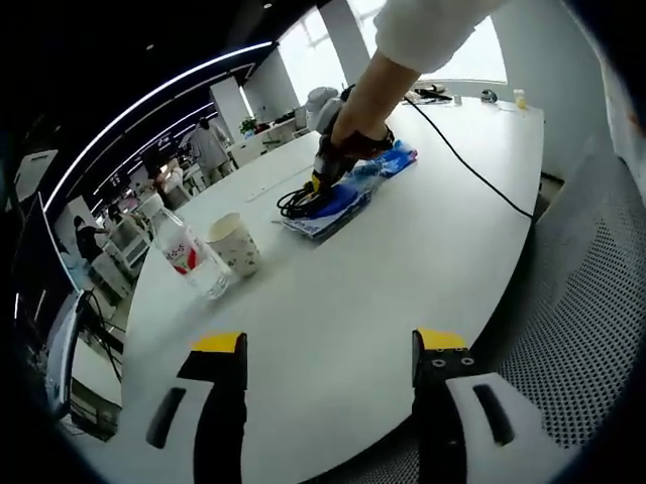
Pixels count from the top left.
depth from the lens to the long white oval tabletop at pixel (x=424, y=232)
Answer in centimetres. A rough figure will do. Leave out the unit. 26
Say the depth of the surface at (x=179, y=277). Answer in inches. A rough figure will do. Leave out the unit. 15
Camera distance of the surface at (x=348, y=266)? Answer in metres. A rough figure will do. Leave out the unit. 0.26
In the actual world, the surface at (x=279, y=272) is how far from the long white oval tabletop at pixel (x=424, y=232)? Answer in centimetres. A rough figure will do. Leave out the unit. 20
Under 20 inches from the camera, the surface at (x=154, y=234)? yes
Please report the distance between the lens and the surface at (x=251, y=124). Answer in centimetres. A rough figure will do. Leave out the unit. 313
